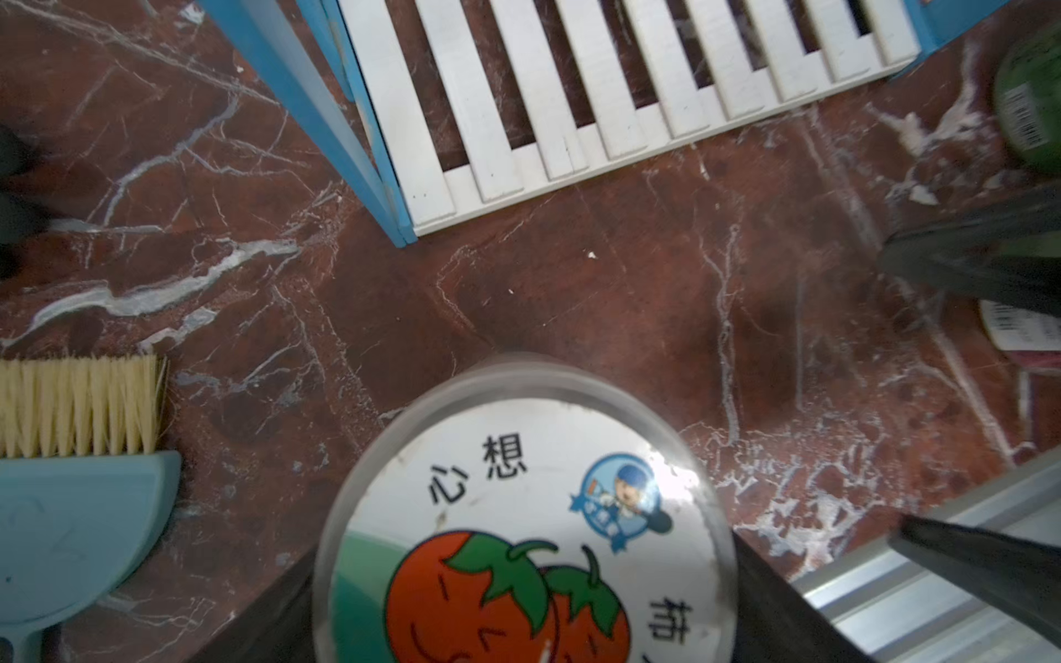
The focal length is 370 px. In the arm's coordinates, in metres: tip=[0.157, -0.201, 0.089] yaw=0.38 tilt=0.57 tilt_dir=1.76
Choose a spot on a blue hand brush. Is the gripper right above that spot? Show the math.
Blue hand brush: at (86, 477)
Going straight down, the gripper lands at: (528, 540)
Offset right in the image ~ -0.173 m
Offset up in the image ~ 0.000 m
Image right, in the arm's axes = (cos(yaw), sin(yaw)) = (cos(0.38), sin(0.38)) = (0.929, 0.371)
Image up, in the arm's axes = (-sin(yaw), cos(yaw)) = (-0.371, 0.929)
Move = offset right * image right + offset up * image up = -0.173 * (0.929, 0.371) + 0.000 * (-0.371, 0.929) = (-0.161, -0.064) m
Target = tip + move = (0.157, -0.201) + (-0.161, -0.064) = (-0.004, -0.265) m
Distance to move = sqrt((-0.161)**2 + (-0.064)**2) = 0.173 m
Lined up (within 0.02 m)? 0.173 >= 0.02, so no
